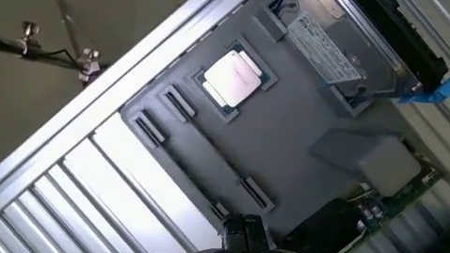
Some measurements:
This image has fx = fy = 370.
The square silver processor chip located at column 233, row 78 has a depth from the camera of 33.7 centimetres.
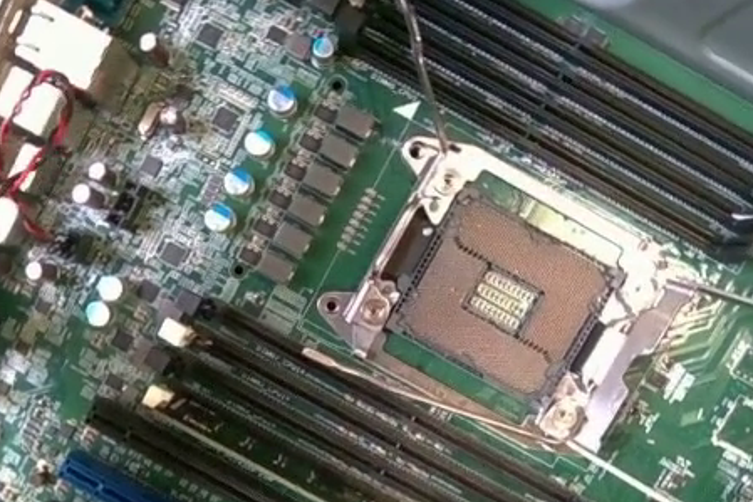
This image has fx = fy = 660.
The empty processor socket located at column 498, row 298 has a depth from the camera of 21.2 centimetres.
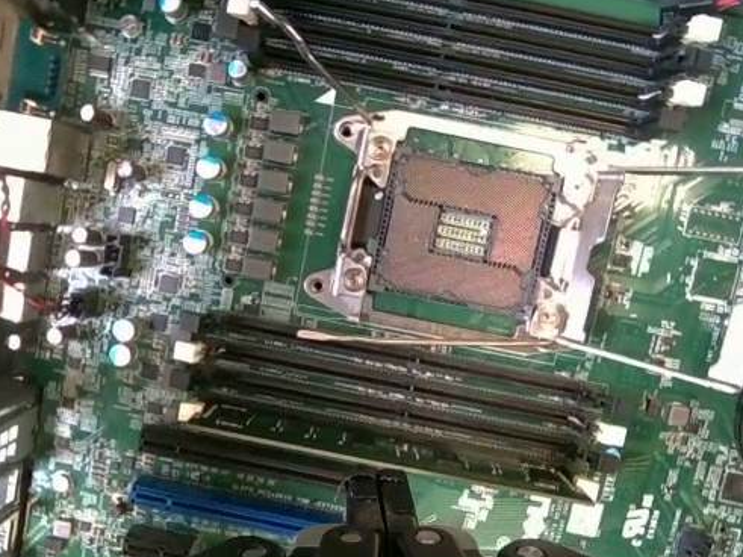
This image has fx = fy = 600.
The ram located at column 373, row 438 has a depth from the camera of 20.9 centimetres.
